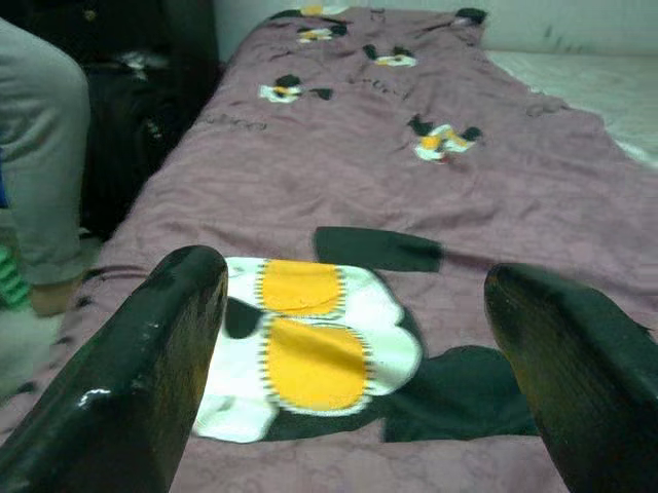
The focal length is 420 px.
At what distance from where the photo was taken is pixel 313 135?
581 millimetres

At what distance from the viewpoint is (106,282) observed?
33.2cm

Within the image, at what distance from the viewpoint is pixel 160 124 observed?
3.044 ft

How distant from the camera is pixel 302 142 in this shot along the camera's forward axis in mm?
559

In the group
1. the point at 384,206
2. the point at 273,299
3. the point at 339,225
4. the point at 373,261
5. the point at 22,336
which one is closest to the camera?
the point at 273,299

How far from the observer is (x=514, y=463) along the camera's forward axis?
7.15 inches

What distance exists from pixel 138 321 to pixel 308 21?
1.197 meters

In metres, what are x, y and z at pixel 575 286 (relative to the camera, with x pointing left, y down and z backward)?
(-0.045, 0.007, -0.076)

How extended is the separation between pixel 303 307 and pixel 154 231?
0.171 metres

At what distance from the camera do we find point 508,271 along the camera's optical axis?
0.305ft

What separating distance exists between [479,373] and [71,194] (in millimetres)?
760

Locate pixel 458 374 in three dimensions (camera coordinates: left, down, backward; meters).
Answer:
(-0.075, 0.075, -0.245)

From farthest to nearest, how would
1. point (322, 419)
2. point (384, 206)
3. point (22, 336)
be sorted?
1. point (22, 336)
2. point (384, 206)
3. point (322, 419)

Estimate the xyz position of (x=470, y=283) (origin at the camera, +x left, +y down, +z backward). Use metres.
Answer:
(-0.108, 0.029, -0.321)

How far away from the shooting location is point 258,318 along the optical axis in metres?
0.283

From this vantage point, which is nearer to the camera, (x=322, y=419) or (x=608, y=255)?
(x=322, y=419)

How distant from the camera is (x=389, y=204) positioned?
0.427 m

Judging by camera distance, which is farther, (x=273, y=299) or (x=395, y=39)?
(x=395, y=39)

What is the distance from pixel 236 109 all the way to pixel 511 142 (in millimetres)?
416

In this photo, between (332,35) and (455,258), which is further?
(332,35)

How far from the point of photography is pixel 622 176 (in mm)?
475

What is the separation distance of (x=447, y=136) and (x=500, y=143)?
0.071 m

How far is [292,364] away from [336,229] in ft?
0.484
